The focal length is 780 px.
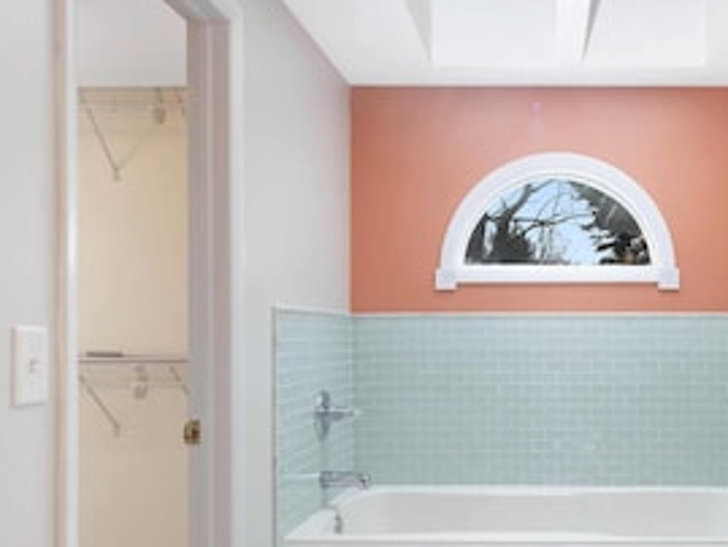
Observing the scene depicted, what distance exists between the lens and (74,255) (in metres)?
1.58

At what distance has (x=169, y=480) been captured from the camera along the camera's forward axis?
3.81m

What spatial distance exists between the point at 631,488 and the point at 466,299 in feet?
3.71

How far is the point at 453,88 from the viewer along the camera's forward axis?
3616mm

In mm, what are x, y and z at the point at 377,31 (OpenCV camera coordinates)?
(79, -876, 3015)

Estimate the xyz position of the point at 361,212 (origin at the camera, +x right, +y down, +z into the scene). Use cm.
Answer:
(2, -27, 370)

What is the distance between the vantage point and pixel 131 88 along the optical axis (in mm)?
3941

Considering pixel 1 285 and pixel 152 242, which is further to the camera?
pixel 152 242

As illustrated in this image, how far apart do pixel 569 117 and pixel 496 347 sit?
43.0 inches

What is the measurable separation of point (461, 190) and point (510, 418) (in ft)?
3.45

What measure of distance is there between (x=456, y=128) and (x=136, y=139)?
1441 mm

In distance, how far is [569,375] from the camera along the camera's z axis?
11.1 feet

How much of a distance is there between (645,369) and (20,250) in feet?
8.64

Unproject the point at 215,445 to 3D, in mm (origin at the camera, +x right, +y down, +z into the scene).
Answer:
(-390, 485, 2306)

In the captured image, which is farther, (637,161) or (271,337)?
(637,161)

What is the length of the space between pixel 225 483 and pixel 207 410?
21 centimetres

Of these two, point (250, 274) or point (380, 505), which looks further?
point (380, 505)

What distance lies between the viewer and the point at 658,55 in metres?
3.11

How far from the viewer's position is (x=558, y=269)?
3.47 m

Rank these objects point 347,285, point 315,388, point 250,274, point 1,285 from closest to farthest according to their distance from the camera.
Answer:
1. point 1,285
2. point 250,274
3. point 315,388
4. point 347,285

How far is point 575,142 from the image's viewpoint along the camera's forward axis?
3486mm

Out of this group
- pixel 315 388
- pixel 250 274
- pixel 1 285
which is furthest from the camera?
pixel 315 388

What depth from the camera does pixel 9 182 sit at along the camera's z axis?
4.70 feet
